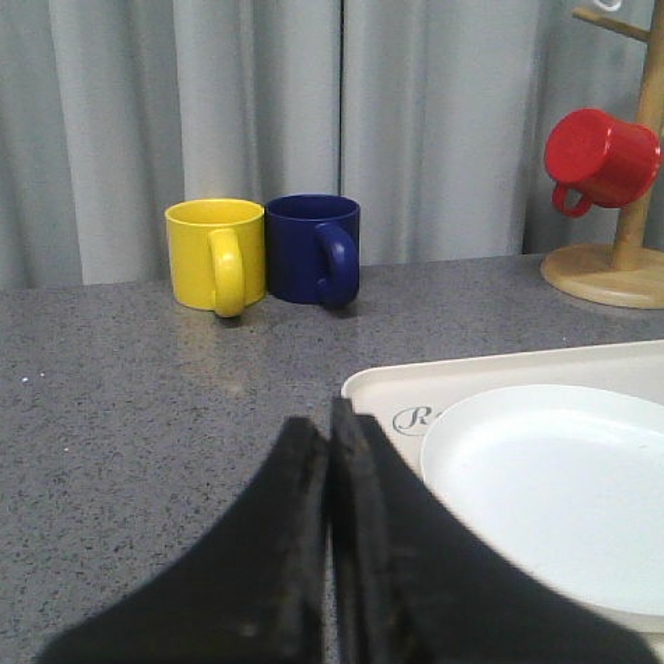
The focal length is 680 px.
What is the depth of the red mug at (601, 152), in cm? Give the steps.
Actual size ≈ 8.6 cm
Endpoints: (593, 109), (613, 206)
Size in the image = √((613 - 593)² + (206 - 109)²) = 99 px
Depth = focal length × actual size / size in the image = 680 × 8.6 / 99 = 59.1 cm
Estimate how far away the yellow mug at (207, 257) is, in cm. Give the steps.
Actual size ≈ 8.4 cm
Endpoints: (169, 259), (263, 256)
Size in the image = √((263 - 169)² + (259 - 256)²) = 94 px
Depth = focal length × actual size / size in the image = 680 × 8.4 / 94 = 60.8 cm
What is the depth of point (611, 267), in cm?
67.4
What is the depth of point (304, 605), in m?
0.07
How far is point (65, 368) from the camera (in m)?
0.52
